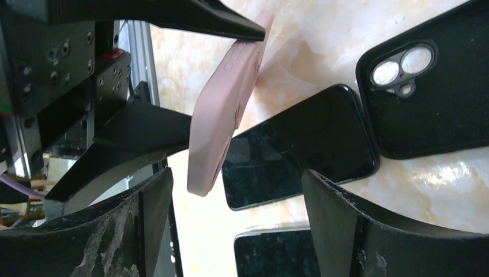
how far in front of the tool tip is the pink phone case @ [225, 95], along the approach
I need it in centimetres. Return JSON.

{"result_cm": 0.6}

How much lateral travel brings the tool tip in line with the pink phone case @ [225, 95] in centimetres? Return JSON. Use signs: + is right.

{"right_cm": -0.5}

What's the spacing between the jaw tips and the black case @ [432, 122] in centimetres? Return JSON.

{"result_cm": 11.7}

